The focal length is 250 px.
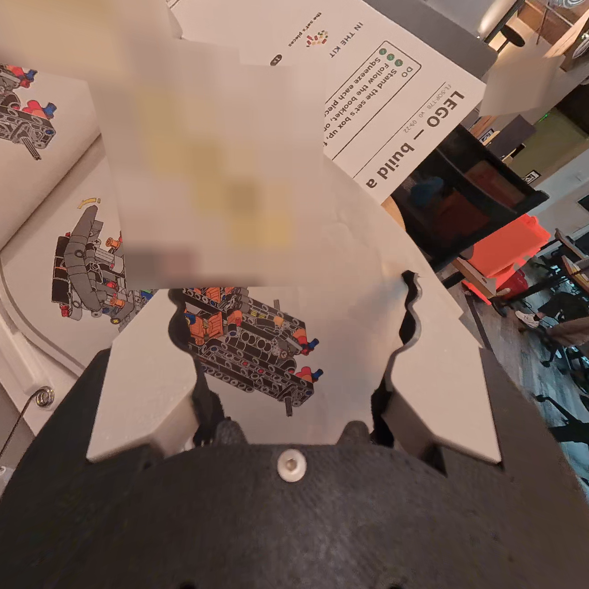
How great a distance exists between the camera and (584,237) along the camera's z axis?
3905 millimetres

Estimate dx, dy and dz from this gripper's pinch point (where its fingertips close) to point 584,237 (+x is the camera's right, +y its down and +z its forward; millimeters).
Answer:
(4578, -884, 3753)

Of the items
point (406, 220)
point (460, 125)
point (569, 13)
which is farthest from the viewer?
point (569, 13)

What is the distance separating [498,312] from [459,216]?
112.99 inches

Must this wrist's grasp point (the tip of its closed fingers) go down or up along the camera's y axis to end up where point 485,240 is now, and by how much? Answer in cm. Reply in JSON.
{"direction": "up", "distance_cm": 24.0}

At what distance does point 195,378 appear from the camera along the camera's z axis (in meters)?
0.071

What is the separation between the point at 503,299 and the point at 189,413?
3.963 metres

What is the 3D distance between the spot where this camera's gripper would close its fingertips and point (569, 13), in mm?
6454

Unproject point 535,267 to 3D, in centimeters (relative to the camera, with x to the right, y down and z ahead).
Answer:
(359.6, -40.1, 368.7)

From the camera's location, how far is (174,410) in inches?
2.48

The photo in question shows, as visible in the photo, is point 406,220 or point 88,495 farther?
point 406,220

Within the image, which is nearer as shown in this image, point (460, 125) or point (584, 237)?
point (460, 125)

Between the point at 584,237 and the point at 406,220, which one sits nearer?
the point at 406,220

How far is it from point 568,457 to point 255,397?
3009 millimetres

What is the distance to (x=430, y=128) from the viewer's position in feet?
0.484

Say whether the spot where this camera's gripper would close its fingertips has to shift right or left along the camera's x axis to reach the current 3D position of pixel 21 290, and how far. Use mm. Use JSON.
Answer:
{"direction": "left", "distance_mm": 157}

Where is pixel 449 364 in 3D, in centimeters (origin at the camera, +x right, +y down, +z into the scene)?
(4.8, 2.2, 7.7)

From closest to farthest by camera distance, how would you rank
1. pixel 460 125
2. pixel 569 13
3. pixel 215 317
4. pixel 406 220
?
pixel 215 317 < pixel 460 125 < pixel 406 220 < pixel 569 13

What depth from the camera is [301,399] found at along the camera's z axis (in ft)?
0.444

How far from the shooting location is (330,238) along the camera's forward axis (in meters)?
0.134

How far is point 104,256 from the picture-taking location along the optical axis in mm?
141

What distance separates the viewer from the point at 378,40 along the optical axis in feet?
0.510

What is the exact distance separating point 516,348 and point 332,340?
3380 millimetres

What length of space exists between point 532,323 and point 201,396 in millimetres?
4016

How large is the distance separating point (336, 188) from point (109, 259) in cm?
13.4

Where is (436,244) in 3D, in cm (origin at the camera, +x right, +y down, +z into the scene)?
(52.2, -18.4, 91.1)

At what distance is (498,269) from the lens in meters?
1.200
